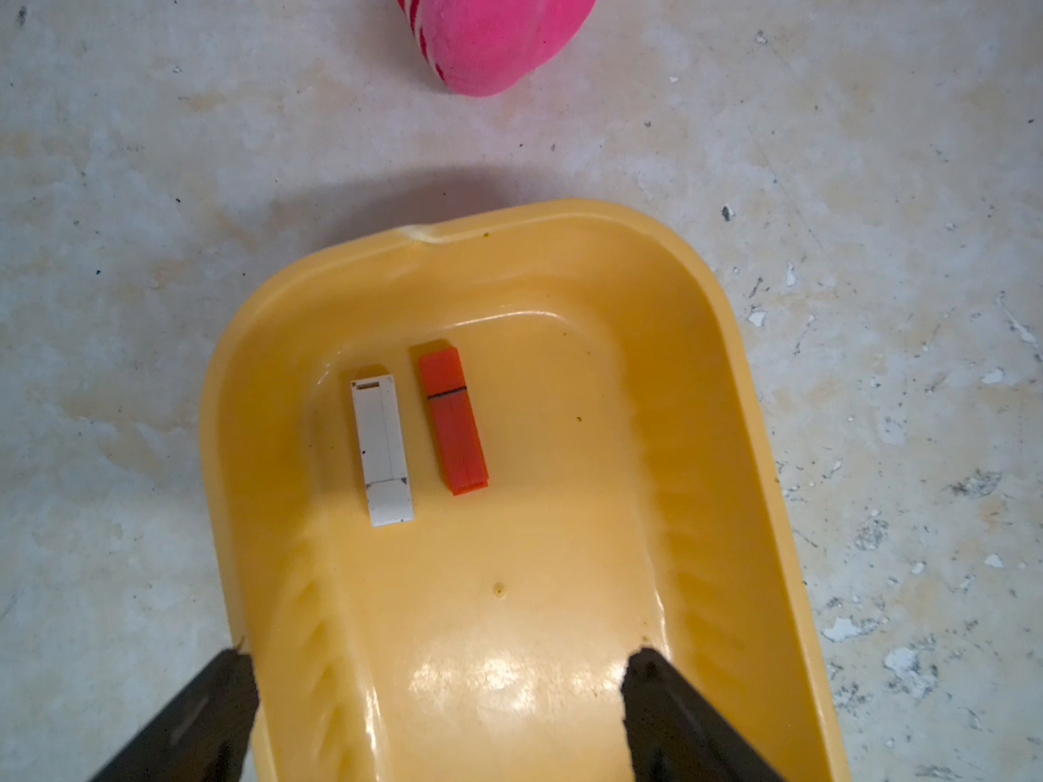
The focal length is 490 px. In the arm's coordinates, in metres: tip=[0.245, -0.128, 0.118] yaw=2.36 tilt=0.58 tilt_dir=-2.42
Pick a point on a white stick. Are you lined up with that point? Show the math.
White stick: pixel (381, 449)
Going straight down, the gripper lands at: (439, 558)
Offset right in the picture ~ -0.023 m
Offset up in the picture ~ 0.042 m
Picture right, in the arm's axes = (cos(yaw), sin(yaw)) = (cos(2.36), sin(2.36)) = (-0.710, 0.704)
Picture up, in the arm's axes = (-sin(yaw), cos(yaw)) = (-0.704, -0.710)
Move = offset right * picture right + offset up * picture up = -0.023 * (-0.710, 0.704) + 0.042 * (-0.704, -0.710) = (-0.013, -0.046) m
Goal = tip + move = (0.245, -0.128) + (-0.013, -0.046) = (0.232, -0.174) m
Length of the move = sqrt((-0.013)**2 + (-0.046)**2) = 0.048 m
Lined up (within 0.02 m)? 0.048 >= 0.02, so no
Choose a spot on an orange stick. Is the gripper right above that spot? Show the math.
Orange stick: pixel (454, 419)
Going straight down, the gripper lands at: (439, 558)
Offset right in the picture ~ 0.007 m
Offset up in the picture ~ 0.053 m
Picture right, in the arm's axes = (cos(yaw), sin(yaw)) = (cos(2.36), sin(2.36)) = (-0.710, 0.704)
Picture up, in the arm's axes = (-sin(yaw), cos(yaw)) = (-0.704, -0.710)
Move = offset right * picture right + offset up * picture up = 0.007 * (-0.710, 0.704) + 0.053 * (-0.704, -0.710) = (-0.042, -0.033) m
Goal = tip + move = (0.245, -0.128) + (-0.042, -0.033) = (0.203, -0.161) m
Length of the move = sqrt((-0.042)**2 + (-0.033)**2) = 0.053 m
Lined up (within 0.02 m)? 0.053 >= 0.02, so no
